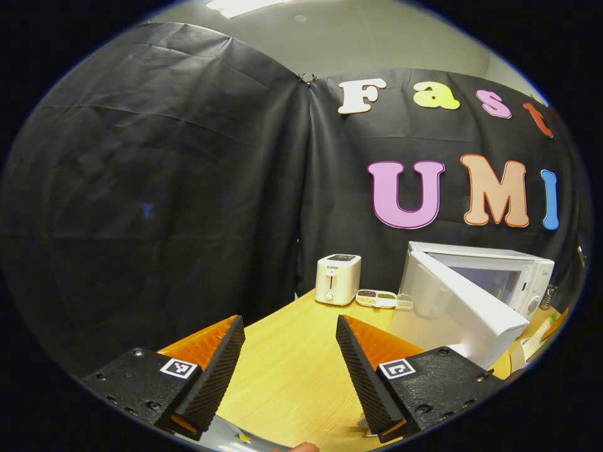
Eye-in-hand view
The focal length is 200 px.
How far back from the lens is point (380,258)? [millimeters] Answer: 748
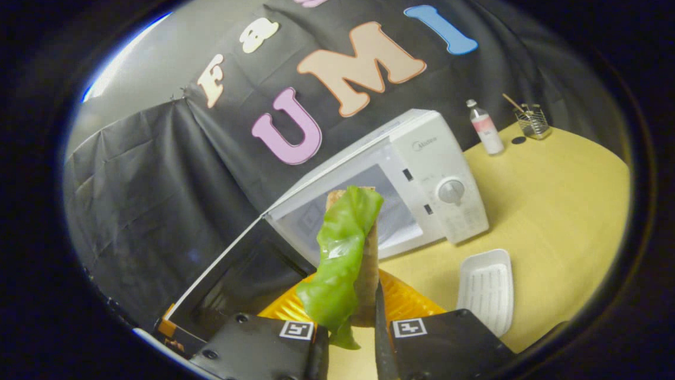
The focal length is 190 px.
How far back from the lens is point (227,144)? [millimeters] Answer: 802
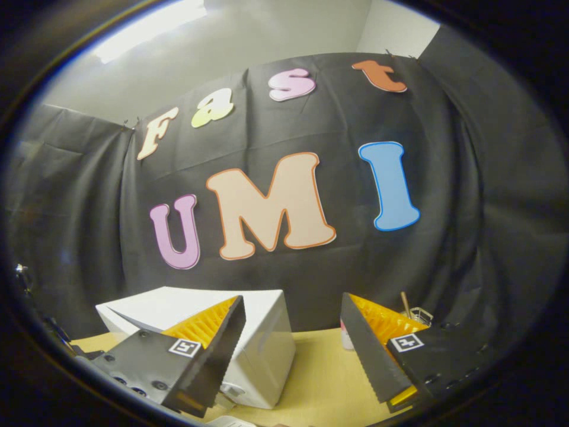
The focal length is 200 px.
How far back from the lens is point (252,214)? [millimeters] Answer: 552
